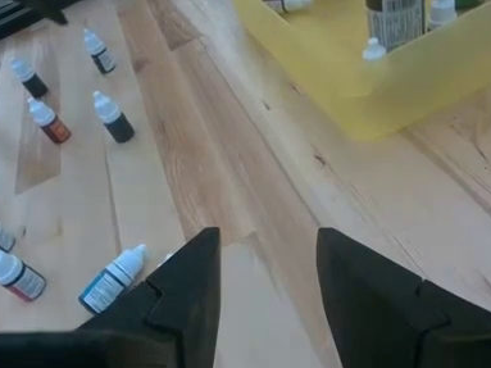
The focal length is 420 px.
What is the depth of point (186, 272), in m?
0.078
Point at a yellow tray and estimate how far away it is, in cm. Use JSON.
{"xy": [377, 96], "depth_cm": 24.0}
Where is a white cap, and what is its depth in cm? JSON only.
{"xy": [442, 4], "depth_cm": 27.1}
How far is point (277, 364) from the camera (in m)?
0.199
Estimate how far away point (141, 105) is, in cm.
39.1
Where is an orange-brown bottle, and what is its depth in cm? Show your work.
Position in the image: (46, 119)
Endpoints: (28, 99), (65, 140)
Span in the image = √((65 − 28)² + (140 − 99)²) = 55 px
True span ≈ 4.8 cm
Depth = focal length × true span / span in the image = 420 × 4.8 / 55 = 36.7 cm
